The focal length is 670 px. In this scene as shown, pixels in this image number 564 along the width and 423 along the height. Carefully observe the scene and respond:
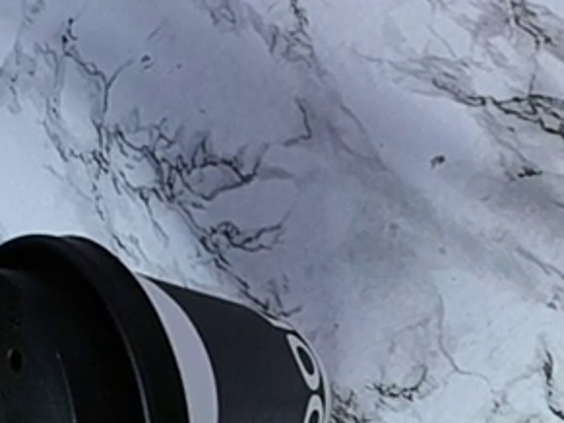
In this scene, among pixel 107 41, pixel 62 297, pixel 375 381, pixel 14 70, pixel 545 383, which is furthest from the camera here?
pixel 14 70

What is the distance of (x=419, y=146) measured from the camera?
0.230 meters

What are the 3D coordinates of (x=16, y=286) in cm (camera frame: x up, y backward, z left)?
(-1.6, -12.9, 5.4)

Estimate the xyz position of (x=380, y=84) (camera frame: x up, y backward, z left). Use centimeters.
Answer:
(4.6, -24.1, -3.6)

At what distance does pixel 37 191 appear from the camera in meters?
0.313

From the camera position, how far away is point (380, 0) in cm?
24.7

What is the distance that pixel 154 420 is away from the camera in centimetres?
12.1

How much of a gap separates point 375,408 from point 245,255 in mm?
76

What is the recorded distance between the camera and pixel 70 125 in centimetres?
31.2

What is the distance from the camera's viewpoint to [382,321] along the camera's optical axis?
22.5cm

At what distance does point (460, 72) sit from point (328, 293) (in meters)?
0.091

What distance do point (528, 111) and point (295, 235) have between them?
0.094 meters

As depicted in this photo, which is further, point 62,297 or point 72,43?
point 72,43

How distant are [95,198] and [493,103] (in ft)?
0.577

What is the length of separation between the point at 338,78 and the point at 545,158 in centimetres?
8.4

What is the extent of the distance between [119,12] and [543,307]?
23.5cm

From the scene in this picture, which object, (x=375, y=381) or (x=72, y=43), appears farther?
(x=72, y=43)

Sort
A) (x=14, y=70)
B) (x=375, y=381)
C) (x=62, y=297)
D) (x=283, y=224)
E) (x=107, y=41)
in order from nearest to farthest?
(x=62, y=297) < (x=375, y=381) < (x=283, y=224) < (x=107, y=41) < (x=14, y=70)

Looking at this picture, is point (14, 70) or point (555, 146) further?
point (14, 70)

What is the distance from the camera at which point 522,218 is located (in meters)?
0.209

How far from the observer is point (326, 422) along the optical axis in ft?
0.733

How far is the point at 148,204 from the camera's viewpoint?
0.280 m

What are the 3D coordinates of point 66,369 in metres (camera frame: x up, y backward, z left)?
(-0.030, -0.119, 0.040)
